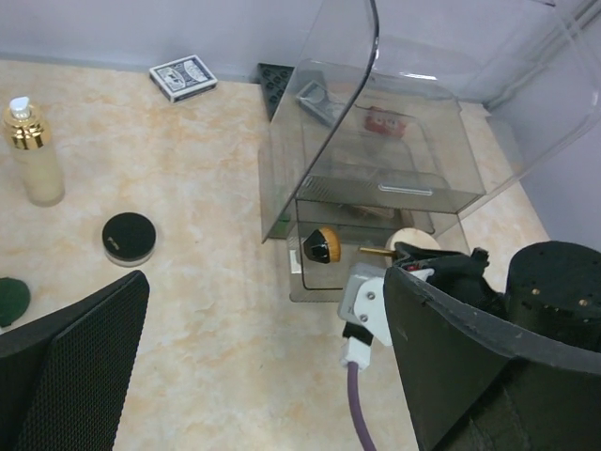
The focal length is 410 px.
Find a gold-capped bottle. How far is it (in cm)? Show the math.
Pixel: (32, 156)
Opposite edges: (15, 158), (54, 143)
Span in the image = √((54 - 15)² + (158 - 143)²) = 42 px
Physical span ≈ 4.1 cm
Distance = focal length · physical span / span in the image = 410 · 4.1 / 42 = 40.0 cm
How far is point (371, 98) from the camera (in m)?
0.521
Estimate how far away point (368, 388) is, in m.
0.506
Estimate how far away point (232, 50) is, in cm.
68.6
